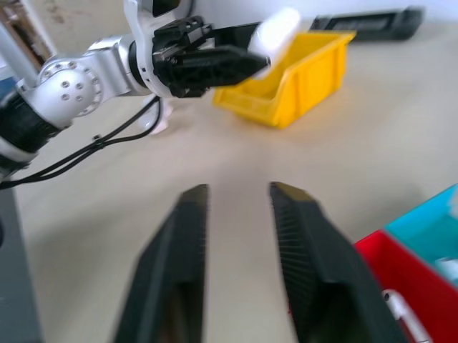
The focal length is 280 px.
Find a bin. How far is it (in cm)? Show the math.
Pixel: (309, 73)
Edge pixels: (239, 116), (349, 41)
Span in pixels = √((349 - 239)² + (116 - 41)²) = 133 px
Real span ≈ 19.0 cm
Depth = focal length · real span / span in pixels = 280 · 19.0 / 133 = 40.0 cm
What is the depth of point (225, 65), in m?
0.216
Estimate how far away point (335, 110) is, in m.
0.399
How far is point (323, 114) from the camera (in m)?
0.397
